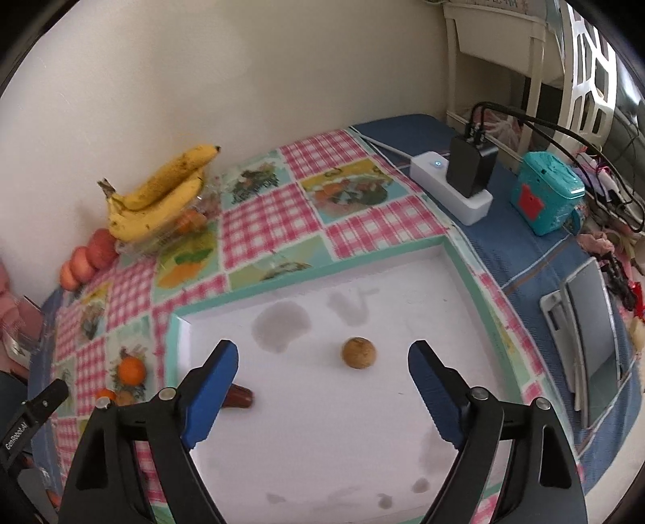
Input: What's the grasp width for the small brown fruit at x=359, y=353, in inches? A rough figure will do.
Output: Around 1 in, I'd say.
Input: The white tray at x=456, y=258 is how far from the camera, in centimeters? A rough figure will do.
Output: Roughly 20 cm.
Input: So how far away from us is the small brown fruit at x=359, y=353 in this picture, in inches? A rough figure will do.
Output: Around 7 in.
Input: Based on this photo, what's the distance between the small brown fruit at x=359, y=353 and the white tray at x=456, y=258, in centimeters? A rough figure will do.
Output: approx 12 cm
